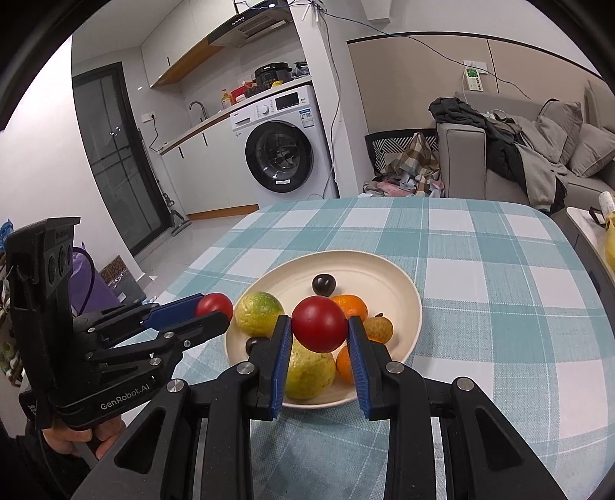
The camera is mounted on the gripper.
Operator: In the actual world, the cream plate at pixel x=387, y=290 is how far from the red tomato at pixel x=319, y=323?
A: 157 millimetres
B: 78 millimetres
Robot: A
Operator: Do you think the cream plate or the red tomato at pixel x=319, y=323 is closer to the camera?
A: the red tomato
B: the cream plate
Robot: A
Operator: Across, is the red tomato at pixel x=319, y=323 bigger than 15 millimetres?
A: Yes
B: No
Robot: A
